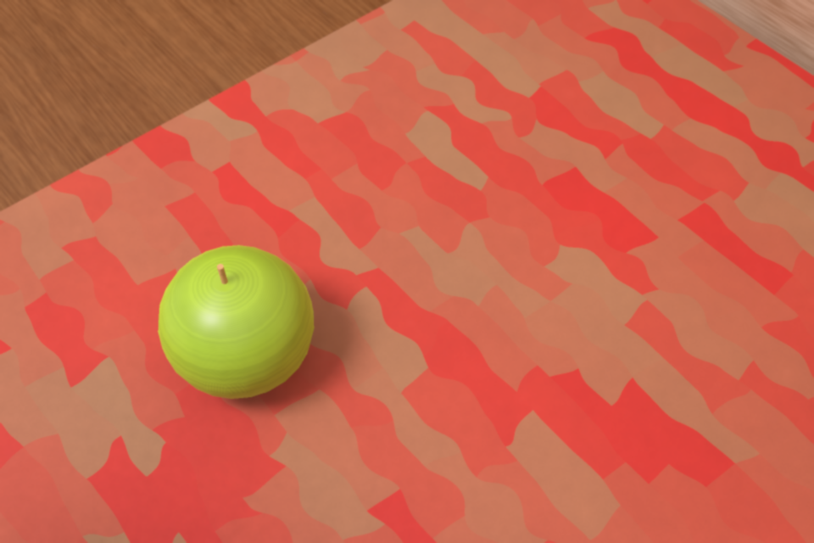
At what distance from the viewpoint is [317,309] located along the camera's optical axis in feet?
1.414

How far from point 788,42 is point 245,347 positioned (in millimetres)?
357

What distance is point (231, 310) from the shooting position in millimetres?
364

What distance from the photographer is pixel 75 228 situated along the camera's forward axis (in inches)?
18.13

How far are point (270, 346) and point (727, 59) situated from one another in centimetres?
31.0

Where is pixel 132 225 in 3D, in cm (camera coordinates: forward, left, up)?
(46.1, 13.3, 2.2)

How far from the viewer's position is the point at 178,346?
0.370m

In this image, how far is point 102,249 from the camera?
45.3 cm

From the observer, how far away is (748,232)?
451mm

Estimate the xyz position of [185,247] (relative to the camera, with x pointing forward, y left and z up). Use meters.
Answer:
(0.453, 0.106, 0.012)

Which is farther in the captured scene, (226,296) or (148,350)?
(148,350)

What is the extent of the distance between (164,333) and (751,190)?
0.288 meters

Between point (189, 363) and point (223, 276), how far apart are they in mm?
37

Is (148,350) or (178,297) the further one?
(148,350)

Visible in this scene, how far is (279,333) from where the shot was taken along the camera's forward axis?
370mm

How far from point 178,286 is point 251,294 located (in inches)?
1.22

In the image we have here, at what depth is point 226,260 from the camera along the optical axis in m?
0.377

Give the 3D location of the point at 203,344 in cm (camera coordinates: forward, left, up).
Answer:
(36.4, 7.8, -2.8)

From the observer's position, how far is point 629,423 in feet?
1.297

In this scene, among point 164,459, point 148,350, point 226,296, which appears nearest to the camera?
point 226,296

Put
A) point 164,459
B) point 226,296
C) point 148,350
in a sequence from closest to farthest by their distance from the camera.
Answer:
point 226,296 < point 164,459 < point 148,350

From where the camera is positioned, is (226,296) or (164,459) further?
(164,459)

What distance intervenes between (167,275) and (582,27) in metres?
0.270
